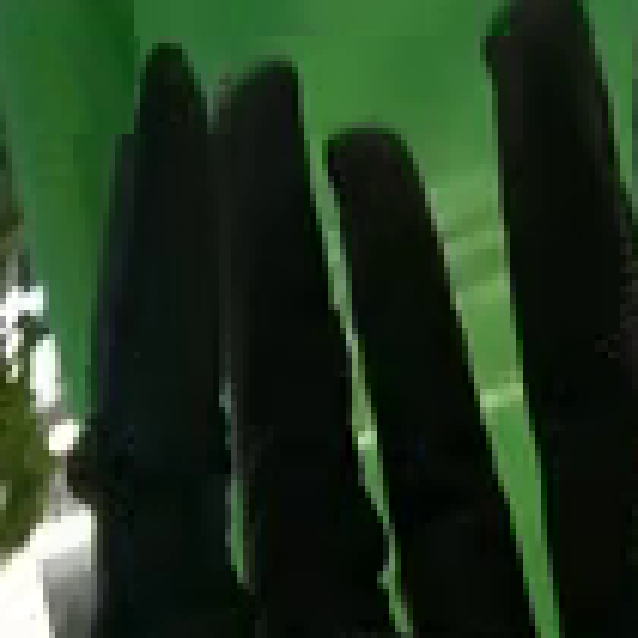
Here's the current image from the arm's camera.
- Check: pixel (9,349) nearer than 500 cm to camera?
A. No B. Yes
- B
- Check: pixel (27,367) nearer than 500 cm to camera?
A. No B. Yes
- B
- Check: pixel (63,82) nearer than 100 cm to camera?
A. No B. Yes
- A
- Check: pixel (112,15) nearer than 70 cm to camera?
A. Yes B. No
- B
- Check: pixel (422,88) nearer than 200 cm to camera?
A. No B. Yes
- B
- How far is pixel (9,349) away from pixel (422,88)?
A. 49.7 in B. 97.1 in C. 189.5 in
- B
